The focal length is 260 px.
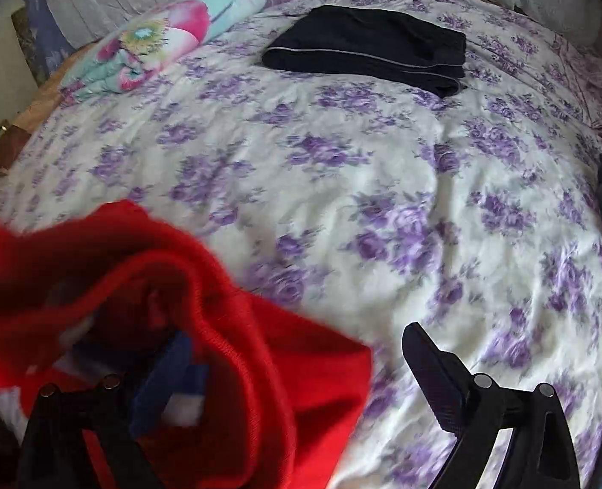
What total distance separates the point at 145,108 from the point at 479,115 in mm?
424

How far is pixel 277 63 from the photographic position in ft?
0.936

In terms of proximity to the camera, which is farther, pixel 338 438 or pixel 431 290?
pixel 431 290

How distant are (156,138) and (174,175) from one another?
8.0 cm

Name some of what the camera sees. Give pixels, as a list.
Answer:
- pants [234, 346]
- folded floral blanket [161, 35]

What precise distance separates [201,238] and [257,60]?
0.306 metres

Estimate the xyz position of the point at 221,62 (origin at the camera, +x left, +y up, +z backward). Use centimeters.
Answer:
(12.3, 28.4, -32.4)

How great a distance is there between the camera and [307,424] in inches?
4.03

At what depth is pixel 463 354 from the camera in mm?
120

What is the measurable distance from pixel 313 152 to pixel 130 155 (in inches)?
8.16

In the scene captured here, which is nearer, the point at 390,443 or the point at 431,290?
the point at 390,443

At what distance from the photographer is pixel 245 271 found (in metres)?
0.156

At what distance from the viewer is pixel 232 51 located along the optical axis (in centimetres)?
34.5

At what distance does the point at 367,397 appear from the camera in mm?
114

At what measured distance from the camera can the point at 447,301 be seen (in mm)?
136

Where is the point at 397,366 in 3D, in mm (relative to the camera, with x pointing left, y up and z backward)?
(-51, -64, -121)

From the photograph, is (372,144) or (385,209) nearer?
(385,209)

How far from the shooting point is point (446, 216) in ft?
0.529
